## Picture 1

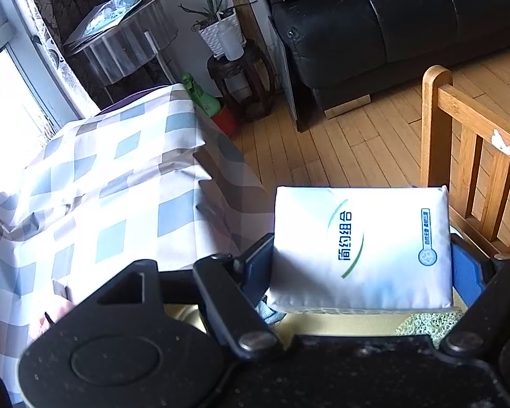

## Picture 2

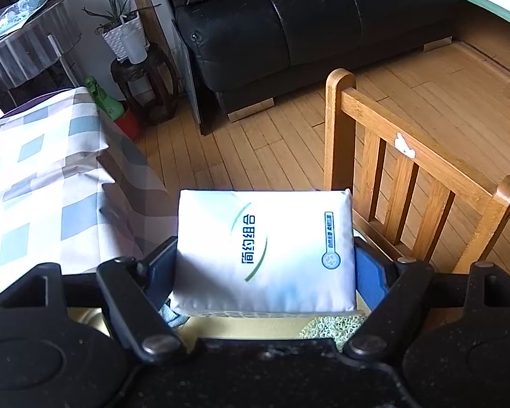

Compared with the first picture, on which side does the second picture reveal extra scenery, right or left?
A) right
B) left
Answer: A
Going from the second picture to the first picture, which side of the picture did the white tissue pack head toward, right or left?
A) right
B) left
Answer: A
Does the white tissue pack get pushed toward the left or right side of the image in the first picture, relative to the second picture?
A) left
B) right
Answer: B
